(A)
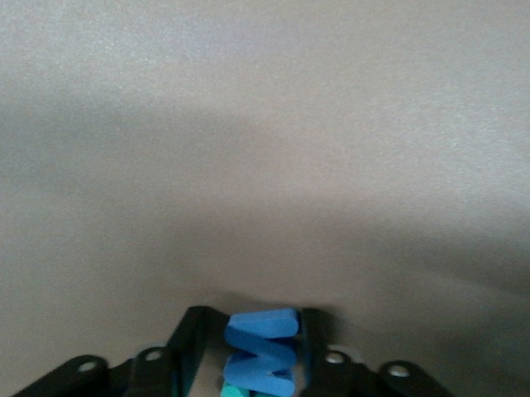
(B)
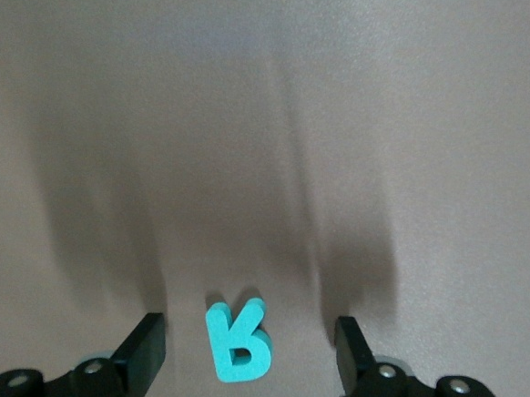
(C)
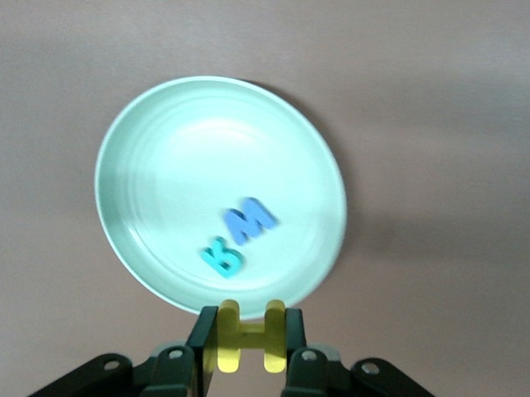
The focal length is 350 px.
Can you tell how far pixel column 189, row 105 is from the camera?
About 26.7 centimetres.
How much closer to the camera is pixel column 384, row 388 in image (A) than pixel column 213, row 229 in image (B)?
4.9 centimetres.
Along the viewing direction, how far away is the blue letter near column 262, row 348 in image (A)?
About 14.4 centimetres.
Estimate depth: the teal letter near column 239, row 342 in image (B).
About 14.9 centimetres.
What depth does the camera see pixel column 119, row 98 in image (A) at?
About 14.0 centimetres.
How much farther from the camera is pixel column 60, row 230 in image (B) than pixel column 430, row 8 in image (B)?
About 2.6 centimetres.
